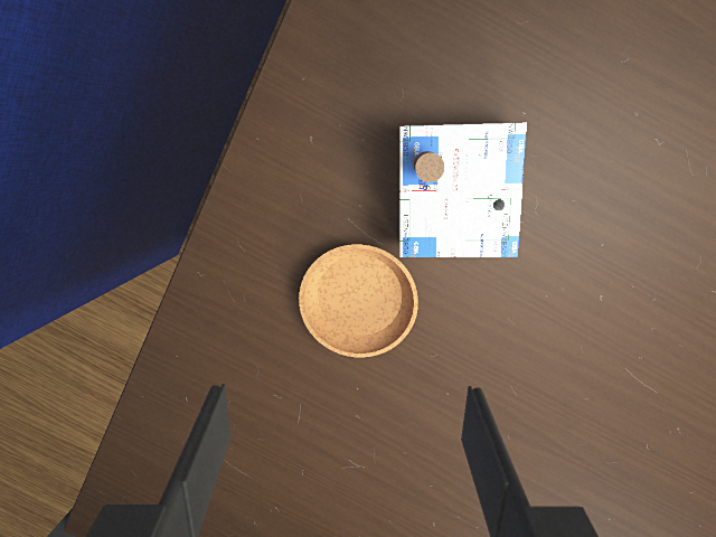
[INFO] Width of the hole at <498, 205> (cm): 1 centimetre
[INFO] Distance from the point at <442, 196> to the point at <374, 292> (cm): 13 centimetres
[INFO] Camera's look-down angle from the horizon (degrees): 74 deg
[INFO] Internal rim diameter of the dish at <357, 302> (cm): 11 centimetres
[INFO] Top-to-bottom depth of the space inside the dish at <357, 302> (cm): 2 centimetres
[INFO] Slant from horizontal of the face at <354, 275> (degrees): 0 deg
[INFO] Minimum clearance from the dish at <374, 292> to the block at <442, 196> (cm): 1 centimetre
